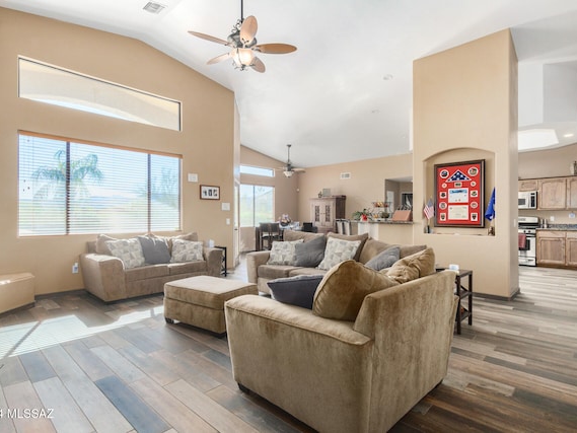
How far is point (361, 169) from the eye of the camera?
35.0 feet

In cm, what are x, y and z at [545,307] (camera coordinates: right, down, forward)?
(333, 119, 413)

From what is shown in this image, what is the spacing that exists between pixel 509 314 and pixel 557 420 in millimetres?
2276

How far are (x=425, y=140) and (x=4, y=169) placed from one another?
6118 millimetres

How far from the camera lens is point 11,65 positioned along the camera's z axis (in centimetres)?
439

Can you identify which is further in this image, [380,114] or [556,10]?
[380,114]

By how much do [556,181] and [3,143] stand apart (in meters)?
10.5

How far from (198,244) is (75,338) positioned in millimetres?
2465

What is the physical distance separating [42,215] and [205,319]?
3.30 meters

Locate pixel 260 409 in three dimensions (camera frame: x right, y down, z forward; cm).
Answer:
(-17, 119, 197)

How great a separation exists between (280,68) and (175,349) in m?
4.86

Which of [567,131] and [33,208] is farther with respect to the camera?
[567,131]

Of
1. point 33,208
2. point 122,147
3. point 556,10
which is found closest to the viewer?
point 556,10

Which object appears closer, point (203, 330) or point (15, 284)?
point (203, 330)

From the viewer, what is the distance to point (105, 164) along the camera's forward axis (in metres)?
5.33

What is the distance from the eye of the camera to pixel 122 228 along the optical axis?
18.1ft

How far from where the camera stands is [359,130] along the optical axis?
27.8 ft

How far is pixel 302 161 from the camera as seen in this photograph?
38.7 ft

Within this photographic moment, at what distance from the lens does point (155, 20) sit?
16.5 ft

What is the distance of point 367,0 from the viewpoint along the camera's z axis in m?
3.95

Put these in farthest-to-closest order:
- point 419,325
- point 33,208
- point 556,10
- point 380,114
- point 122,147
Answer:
point 380,114
point 122,147
point 33,208
point 556,10
point 419,325

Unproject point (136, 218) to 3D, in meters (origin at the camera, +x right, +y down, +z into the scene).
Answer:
(-2.69, 0.04, 5.70)

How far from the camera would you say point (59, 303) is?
14.3ft
